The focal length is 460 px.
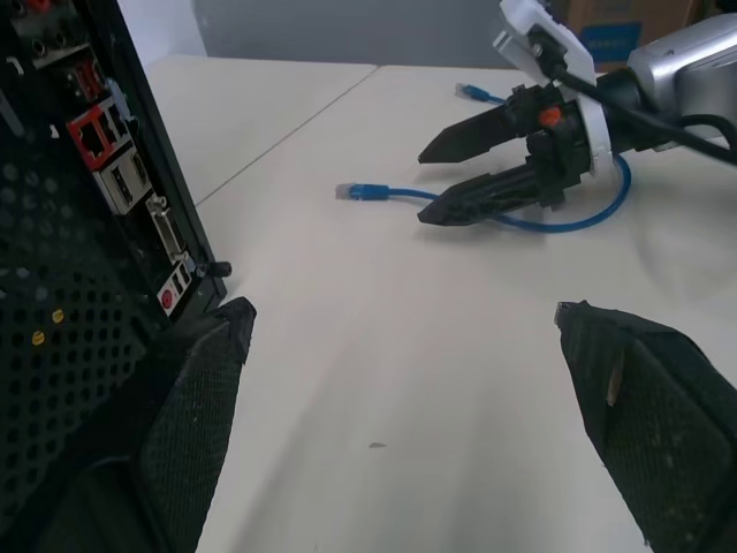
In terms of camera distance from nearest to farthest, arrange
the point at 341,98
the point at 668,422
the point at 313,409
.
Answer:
the point at 668,422 < the point at 313,409 < the point at 341,98

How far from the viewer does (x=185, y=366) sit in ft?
0.225

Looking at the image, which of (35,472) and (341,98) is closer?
(35,472)

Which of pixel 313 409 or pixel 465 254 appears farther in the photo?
pixel 465 254

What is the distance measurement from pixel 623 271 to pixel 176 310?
0.247 metres

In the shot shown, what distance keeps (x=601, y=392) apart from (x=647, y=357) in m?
0.015

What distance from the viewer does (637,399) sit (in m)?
0.072

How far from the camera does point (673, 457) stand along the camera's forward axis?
0.064 m

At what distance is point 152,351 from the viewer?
2.85 inches

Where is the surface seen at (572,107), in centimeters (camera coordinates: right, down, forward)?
(11.3, -9.5, 24.8)

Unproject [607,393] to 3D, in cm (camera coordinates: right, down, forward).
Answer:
(4.3, 2.0, 8.0)

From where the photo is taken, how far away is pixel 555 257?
272 mm

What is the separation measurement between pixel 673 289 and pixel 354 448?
0.628 feet

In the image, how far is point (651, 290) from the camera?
9.65 inches

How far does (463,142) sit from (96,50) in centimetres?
23.3

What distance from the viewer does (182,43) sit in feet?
2.388

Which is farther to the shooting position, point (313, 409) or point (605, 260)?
point (605, 260)

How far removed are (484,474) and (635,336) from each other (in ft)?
0.423

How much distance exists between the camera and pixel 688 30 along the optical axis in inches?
9.68

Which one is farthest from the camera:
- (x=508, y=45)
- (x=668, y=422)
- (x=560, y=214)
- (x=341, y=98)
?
(x=341, y=98)

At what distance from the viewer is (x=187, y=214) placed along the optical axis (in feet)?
0.785

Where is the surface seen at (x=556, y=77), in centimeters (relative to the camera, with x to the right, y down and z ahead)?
(10.2, -11.0, 24.4)

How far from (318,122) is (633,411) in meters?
0.436
